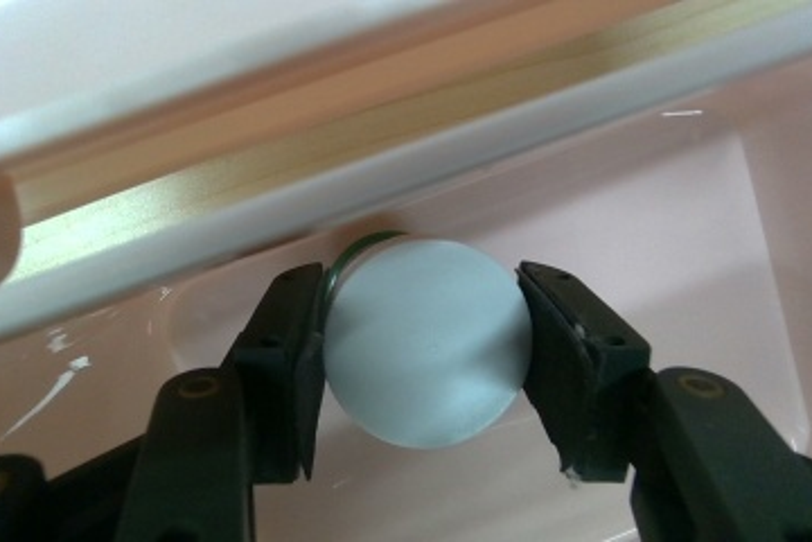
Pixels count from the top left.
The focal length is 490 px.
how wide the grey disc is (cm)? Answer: approximately 3.9 centimetres
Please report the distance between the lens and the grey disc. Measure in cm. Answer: approximately 9.1 centimetres
